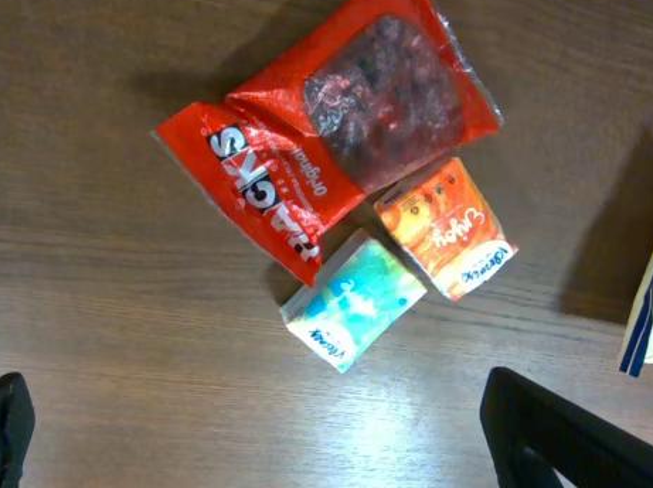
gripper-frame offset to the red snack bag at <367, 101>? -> Right by 2.2 in, up by 1.2 in and forward by 6.6 in.
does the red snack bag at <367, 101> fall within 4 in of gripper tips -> No.
